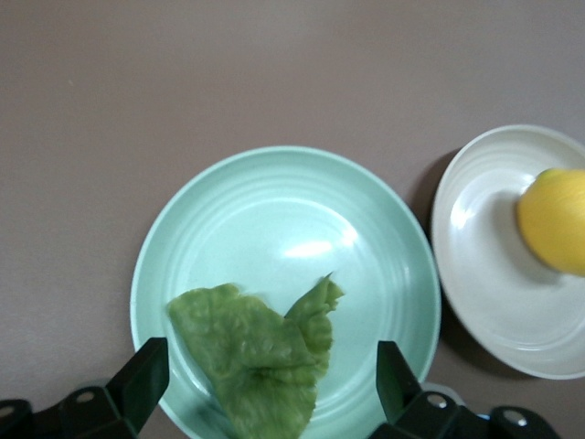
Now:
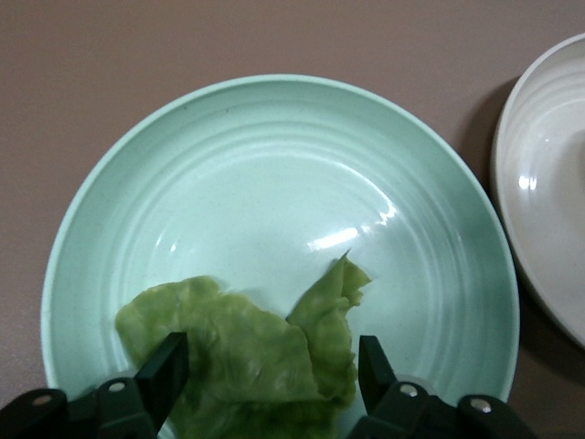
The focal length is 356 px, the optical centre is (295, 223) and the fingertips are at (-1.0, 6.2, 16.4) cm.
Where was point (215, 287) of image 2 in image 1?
[236, 291]
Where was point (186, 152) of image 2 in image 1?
[222, 194]
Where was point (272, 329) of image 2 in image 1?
[275, 321]
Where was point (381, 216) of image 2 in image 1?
[354, 245]
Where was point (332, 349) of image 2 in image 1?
[320, 337]
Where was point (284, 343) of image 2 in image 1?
[284, 329]
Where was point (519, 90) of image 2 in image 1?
[456, 162]
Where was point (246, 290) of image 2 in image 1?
[259, 293]
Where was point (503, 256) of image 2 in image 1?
[432, 279]
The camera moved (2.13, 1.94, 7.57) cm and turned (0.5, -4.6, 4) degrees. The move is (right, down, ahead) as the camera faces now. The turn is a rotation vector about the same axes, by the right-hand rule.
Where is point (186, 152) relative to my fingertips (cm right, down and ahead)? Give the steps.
Same point in image 1: (222, 194)
Lens distortion: small
Corrected for the turn = (222, 194) rotated by (-0.5, 4.6, -4) degrees = (250, 202)
Shift in x = 250 - 186 = 64 px
Pixels from centre = 250 - 295 = -45 px
Depth = (focal length * move right - pixels from centre * move ahead) / shift = (356 * 2.13 - (-45) * 7.57) / 64 = (758.28 - (-340.65)) / 64 = 1098.93 / 64 = 17.2 cm
Right of the camera = (x - centre x) * depth / focal length = (186 - 295) * 17.2 / 356 = -5.3 cm
Down from the camera = (y - centre y) * depth / focal length = (152 - 223) * 17.2 / 356 = -3.4 cm
From the fingertips = (right, down, depth) - fingertips = (-5.3, -3.4, 17.2) - (-1.0, 6.2, 16.4) = (-4.3, -9.6, 0.8) cm
Would the fingertips close on that exact spot? no
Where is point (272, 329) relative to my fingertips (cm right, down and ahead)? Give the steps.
Same point in image 1: (275, 321)
Lens distortion: small
Corrected for the turn = (275, 321) rotated by (-0.5, 4.6, -4) degrees = (311, 324)
Shift in x = 311 - 272 = 39 px
Pixels from centre = 311 - 295 = 16 px
Depth = (focal length * move right - pixels from centre * move ahead) / shift = (356 * 2.13 - 16 * 7.57) / 39 = (758.28 - 121.12) / 39 = 637.16 / 39 = 16.3 cm
Right of the camera = (x - centre x) * depth / focal length = (272 - 295) * 16.3 / 356 = -1.1 cm
Down from the camera = (y - centre y) * depth / focal length = (329 - 223) * 16.3 / 356 = 4.9 cm
From the fingertips = (right, down, depth) - fingertips = (-1.1, 4.9, 16.3) - (-1.0, 6.2, 16.4) = (-0.1, -1.3, -0.1) cm
Would the fingertips close on that exact spot? maybe
